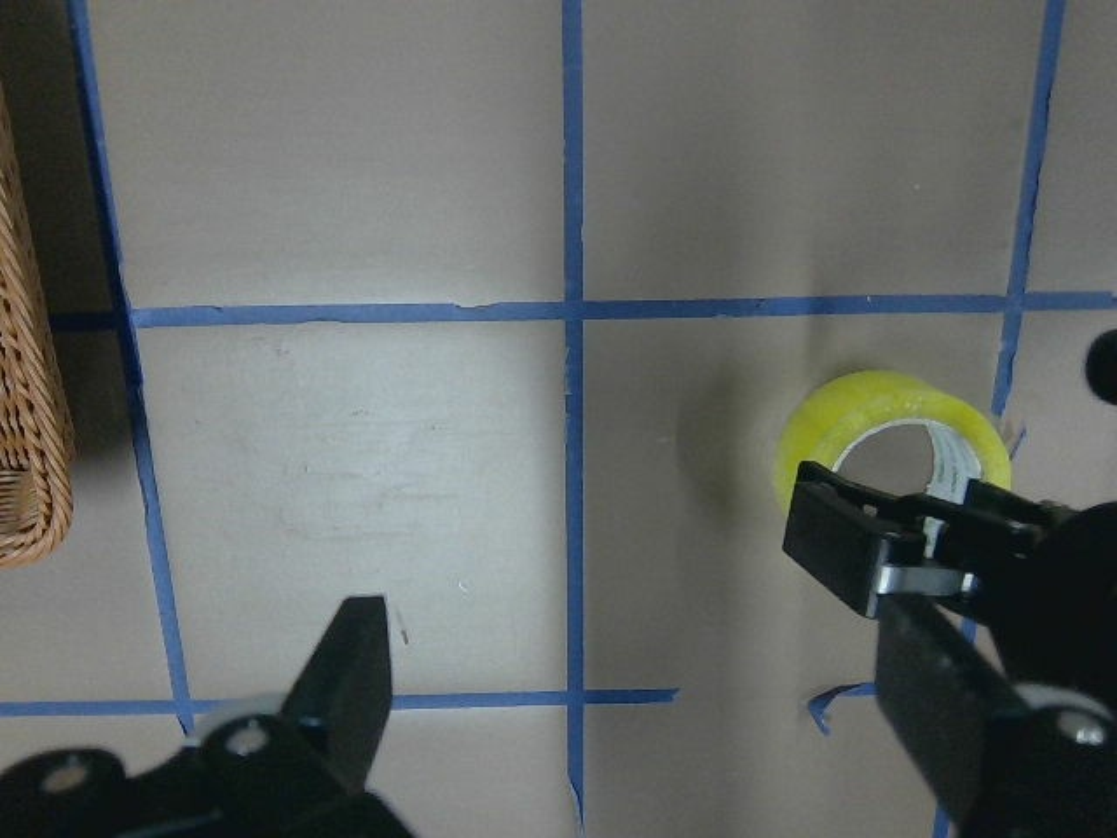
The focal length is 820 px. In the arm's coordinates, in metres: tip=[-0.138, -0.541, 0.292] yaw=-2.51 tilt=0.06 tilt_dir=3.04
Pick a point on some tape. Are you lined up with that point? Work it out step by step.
Tape: at (859, 405)
Going straight down, the gripper lands at: (581, 356)
Error right in the image: about 0.138 m
Error up in the image: about -0.020 m
Image right, in the arm's axes = (cos(yaw), sin(yaw)) = (cos(-2.51), sin(-2.51)) = (-0.807, -0.590)
Image up, in the arm's axes = (-sin(yaw), cos(yaw)) = (0.590, -0.807)
Move = error right * image right + error up * image up = 0.138 * (-0.807, -0.590) + (-0.020) * (0.590, -0.807) = (-0.123, -0.065) m
New position = tip + move = (-0.138, -0.541) + (-0.123, -0.065) = (-0.261, -0.606) m
Length of the move = sqrt((-0.123)^2 + (-0.065)^2) = 0.139 m
Lined up (within 0.02 m)? 0.139 >= 0.02, so no
